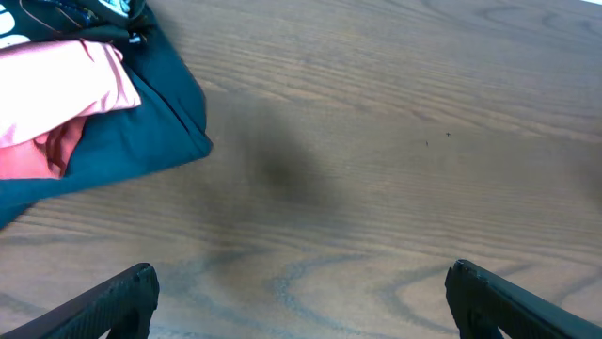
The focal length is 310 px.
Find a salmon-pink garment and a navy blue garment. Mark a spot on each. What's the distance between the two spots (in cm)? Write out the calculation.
Salmon-pink garment: at (66, 81), depth: about 21.8 cm
Navy blue garment: at (145, 139), depth: about 27.6 cm
Difference in the image plane: about 4.6 cm
Depth difference = 27.6 - 21.8 = 5.8 cm
Straight-line distance = sqrt(difference in the image plane^2 + depth difference^2) = sqrt(4.6^2 + 5.8^2) = 7.4 cm
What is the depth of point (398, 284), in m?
0.312
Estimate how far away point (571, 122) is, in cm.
45.7
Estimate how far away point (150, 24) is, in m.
0.281
